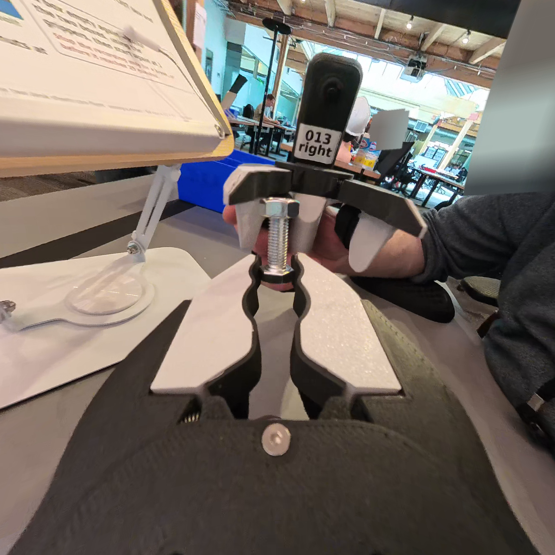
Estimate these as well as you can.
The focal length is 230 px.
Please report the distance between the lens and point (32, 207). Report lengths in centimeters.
About 35.5 cm from the camera.
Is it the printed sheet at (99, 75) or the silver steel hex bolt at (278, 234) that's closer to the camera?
The silver steel hex bolt is closest.
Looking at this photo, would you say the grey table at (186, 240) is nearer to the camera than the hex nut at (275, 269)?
No
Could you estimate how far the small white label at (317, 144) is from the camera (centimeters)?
22.0 cm, roughly.
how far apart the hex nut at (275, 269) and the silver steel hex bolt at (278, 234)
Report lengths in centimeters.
Estimated: 1.8 cm.
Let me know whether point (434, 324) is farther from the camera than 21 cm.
Yes
